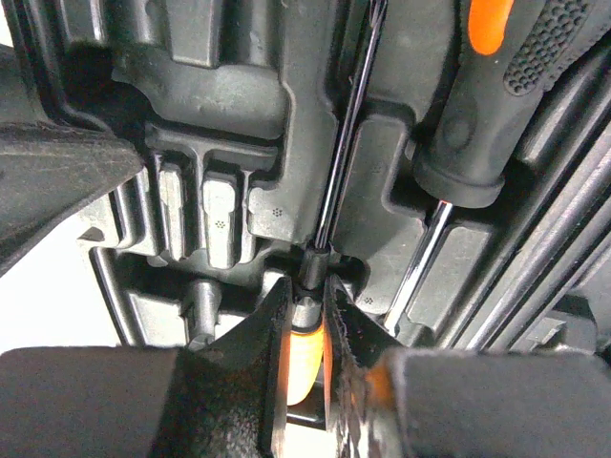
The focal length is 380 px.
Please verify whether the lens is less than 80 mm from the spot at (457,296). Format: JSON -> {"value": false}
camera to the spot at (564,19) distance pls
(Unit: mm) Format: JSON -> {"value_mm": 61}
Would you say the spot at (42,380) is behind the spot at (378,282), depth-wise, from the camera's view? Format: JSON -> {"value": false}
